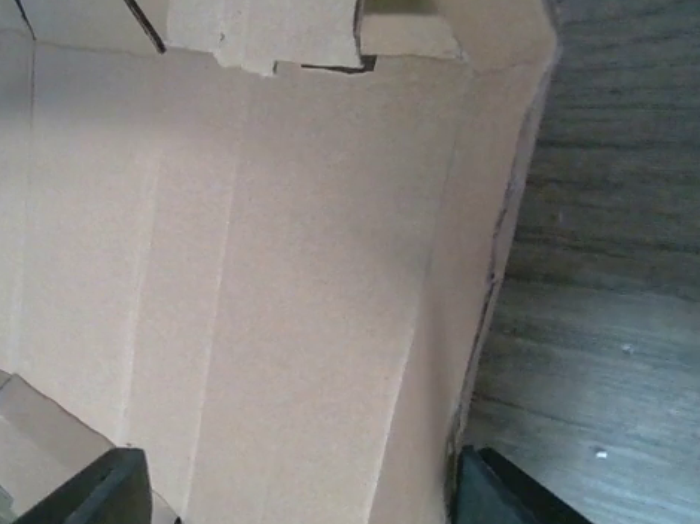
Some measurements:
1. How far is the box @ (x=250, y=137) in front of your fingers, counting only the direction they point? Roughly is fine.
5 in
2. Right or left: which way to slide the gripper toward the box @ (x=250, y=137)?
left
